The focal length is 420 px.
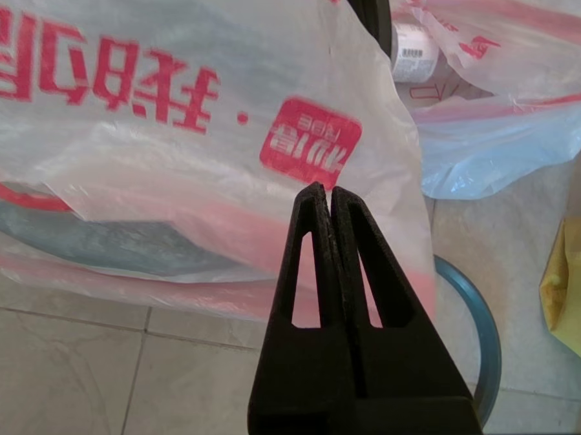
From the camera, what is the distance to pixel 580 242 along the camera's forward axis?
1.568 feet

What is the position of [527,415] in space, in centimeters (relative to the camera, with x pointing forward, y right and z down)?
(49.6, 28.5, 24.0)

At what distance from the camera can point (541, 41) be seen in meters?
0.372

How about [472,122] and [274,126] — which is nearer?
[274,126]

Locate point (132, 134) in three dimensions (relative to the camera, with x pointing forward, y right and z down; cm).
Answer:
(17.1, -6.5, -3.4)

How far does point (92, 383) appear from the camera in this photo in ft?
1.400

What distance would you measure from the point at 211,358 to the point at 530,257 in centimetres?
40.6

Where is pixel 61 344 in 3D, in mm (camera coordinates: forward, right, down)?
(426, -234, 129)

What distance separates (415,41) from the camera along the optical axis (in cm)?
44.2

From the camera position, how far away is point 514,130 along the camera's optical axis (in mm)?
331

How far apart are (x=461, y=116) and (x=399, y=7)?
18.1 cm

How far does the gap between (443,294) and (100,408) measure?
1.305 ft

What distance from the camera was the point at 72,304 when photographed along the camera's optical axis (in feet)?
1.415

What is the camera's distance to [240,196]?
0.176m

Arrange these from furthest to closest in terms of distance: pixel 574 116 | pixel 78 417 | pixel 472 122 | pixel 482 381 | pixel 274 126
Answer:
1. pixel 482 381
2. pixel 78 417
3. pixel 472 122
4. pixel 574 116
5. pixel 274 126

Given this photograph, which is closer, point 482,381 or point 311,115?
point 311,115

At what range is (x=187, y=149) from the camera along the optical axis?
0.173 metres

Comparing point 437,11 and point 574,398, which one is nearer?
point 437,11

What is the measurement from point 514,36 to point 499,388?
0.395m

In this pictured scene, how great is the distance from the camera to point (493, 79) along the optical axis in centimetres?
39.4

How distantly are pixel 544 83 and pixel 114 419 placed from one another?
516mm

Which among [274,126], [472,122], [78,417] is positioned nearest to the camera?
[274,126]
